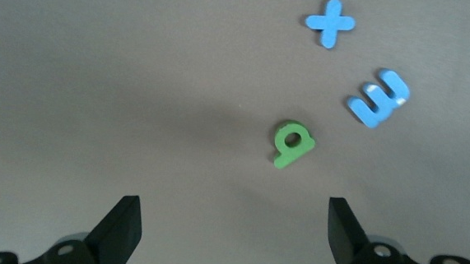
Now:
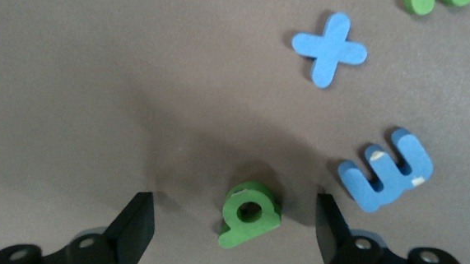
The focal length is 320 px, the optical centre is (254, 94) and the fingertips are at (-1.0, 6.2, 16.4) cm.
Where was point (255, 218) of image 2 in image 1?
[297, 144]
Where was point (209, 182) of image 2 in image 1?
[262, 124]
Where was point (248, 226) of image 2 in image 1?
[293, 150]
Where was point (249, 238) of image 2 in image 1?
[295, 158]
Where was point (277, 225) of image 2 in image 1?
[313, 146]
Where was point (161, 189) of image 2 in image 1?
[227, 136]
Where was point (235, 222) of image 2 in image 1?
[284, 148]
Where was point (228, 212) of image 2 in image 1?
[278, 142]
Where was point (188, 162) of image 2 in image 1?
[246, 113]
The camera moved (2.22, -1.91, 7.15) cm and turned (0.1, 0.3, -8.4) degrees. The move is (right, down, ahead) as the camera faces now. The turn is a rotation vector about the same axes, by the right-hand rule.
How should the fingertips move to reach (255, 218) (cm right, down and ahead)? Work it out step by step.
Same point in image 1: (297, 144)
Lens distortion: small
Without the rotation = (297, 144) rotated by (-0.1, -0.3, 8.4) degrees = (288, 150)
Disparity in y = 150 − 218 = -68 px
Pixels from centre = 150 − 94 = 56 px
Depth = (focal length × move down − pixels from centre × move ahead) ÷ disparity = (320 × (-1.91) − 56 × 7.15) ÷ (-68) = (-611.2 − 400.4) ÷ (-68) = -1011.6 ÷ (-68) = 14.9 cm
Right of the camera = (x − centre x) × depth ÷ focal length = (255 − 254) × 14.9 ÷ 320 = 0.0 cm
Down from the camera = (y − centre y) × depth ÷ focal length = (218 − 94) × 14.9 ÷ 320 = 5.8 cm
Offset = (right, down, depth) − fingertips = (0.0, 5.8, 14.9) − (-1.0, 6.2, 16.4) = (1.0, -0.4, -1.5) cm
Between the fingers? yes
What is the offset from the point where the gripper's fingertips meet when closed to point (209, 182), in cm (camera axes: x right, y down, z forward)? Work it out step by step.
Same point in image 1: (262, 124)
Lens distortion: small
Without the rotation = (262, 124) rotated by (-0.1, -0.3, 8.4) degrees = (256, 125)
Disparity in y = 125 − 182 = -57 px
Pixels from centre = 125 − 94 = 31 px
Depth = (focal length × move down − pixels from centre × move ahead) ÷ disparity = (320 × (-1.91) − 31 × 7.15) ÷ (-57) = (-611.2 − 221.65) ÷ (-57) = -832.85 ÷ (-57) = 14.6 cm
Right of the camera = (x − centre x) × depth ÷ focal length = (209 − 254) × 14.6 ÷ 320 = -2.1 cm
Down from the camera = (y − centre y) × depth ÷ focal length = (182 − 94) × 14.6 ÷ 320 = 4.0 cm
Offset = (right, down, depth) − fingertips = (-2.1, 4.0, 14.6) − (-1.0, 6.2, 16.4) = (-1.1, -2.2, -1.8) cm
Between the fingers? no
